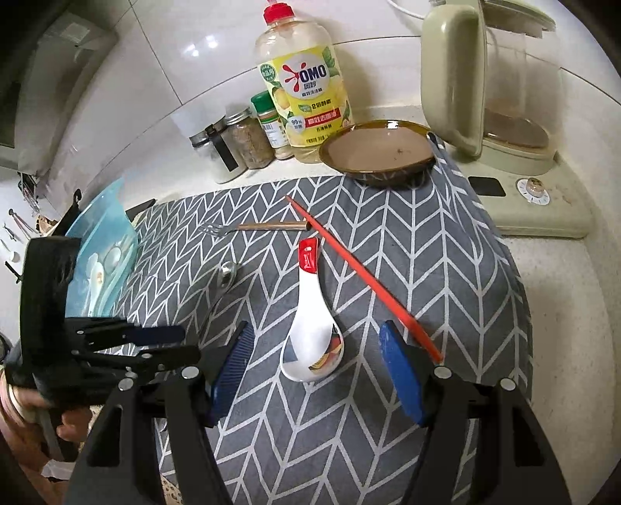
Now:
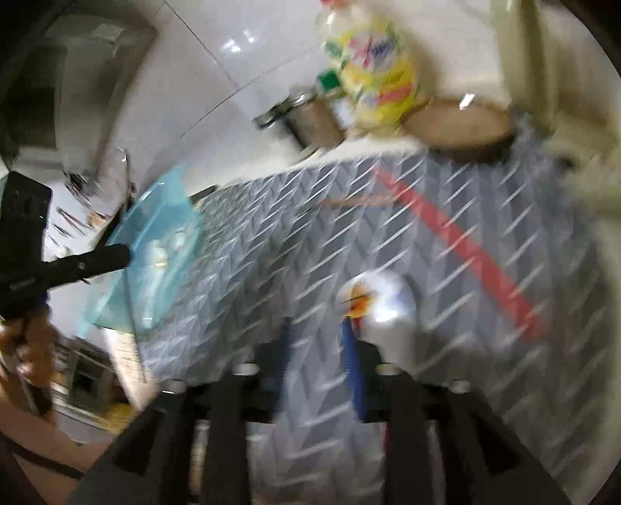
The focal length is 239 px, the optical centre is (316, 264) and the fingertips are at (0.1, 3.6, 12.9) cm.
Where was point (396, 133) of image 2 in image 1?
[319, 157]
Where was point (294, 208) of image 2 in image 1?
[217, 230]
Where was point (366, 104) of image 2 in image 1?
[293, 128]
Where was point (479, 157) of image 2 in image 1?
[393, 184]
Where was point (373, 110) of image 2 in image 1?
[299, 135]
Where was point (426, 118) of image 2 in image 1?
[345, 146]
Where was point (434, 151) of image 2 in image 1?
[350, 178]
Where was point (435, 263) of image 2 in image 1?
[333, 290]
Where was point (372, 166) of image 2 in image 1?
[289, 192]
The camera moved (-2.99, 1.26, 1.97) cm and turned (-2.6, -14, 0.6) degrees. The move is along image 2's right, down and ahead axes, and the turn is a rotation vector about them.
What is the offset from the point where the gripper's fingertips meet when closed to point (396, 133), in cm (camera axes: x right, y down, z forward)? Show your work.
Same point in image 1: (319, 157)
Lens distortion: too large to triangulate
Depth by eye ≈ 26.3 cm
Right of the camera ≈ 10.3 cm
Down from the camera ≈ -17.0 cm
From the fingertips = (right, down, depth) - fingertips = (10.3, -17.0, 26.3) - (0.1, 3.6, 12.9) = (10.2, -20.6, 13.4) cm
Would the fingertips close on that exact spot? no
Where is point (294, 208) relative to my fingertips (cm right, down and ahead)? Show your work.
Same point in image 1: (217, 230)
Lens distortion: too large to triangulate
Depth by eye ≈ 28.3 cm
Right of the camera ≈ -2.6 cm
Down from the camera ≈ -6.8 cm
From the fingertips = (right, down, depth) - fingertips = (-2.6, -6.8, 28.3) - (0.1, 3.6, 12.9) = (-2.7, -10.4, 15.4) cm
Would the fingertips close on that exact spot? no
